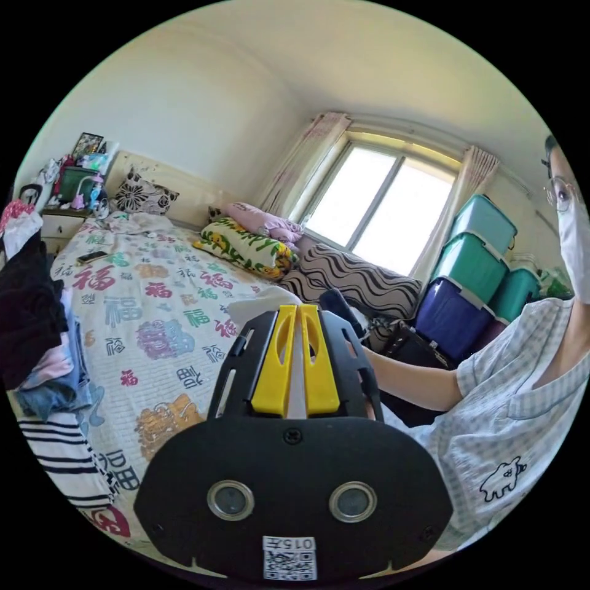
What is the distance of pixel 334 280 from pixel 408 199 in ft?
3.722

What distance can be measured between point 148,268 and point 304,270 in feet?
3.338

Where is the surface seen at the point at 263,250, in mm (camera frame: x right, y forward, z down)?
(-242, 1156, -355)

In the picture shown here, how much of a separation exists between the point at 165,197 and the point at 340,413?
68.23 inches

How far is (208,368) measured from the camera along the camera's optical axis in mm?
390

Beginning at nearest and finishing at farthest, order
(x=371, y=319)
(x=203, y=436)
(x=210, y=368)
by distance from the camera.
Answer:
(x=203, y=436) → (x=210, y=368) → (x=371, y=319)

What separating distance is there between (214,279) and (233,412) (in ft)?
2.935

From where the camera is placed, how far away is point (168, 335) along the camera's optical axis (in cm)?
39.3

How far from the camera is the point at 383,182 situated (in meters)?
1.359

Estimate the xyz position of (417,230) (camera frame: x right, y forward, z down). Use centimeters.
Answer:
(103.8, 121.2, -61.3)

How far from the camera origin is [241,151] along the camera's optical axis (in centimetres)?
135.5

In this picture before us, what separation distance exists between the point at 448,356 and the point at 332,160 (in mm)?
2098

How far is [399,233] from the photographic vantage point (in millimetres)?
1293

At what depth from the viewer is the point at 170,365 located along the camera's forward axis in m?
0.331

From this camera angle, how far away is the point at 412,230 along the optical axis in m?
1.235

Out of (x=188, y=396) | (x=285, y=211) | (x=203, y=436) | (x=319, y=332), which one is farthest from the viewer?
(x=285, y=211)

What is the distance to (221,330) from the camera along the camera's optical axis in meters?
0.540

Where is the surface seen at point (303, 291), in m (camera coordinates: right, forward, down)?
(0.042, 1.242, -0.076)

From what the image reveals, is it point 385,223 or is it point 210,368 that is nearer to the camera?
point 210,368

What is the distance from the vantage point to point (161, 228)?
942mm

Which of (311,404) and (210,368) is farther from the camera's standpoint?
(210,368)

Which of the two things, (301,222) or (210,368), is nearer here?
(210,368)

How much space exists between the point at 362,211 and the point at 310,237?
598 millimetres
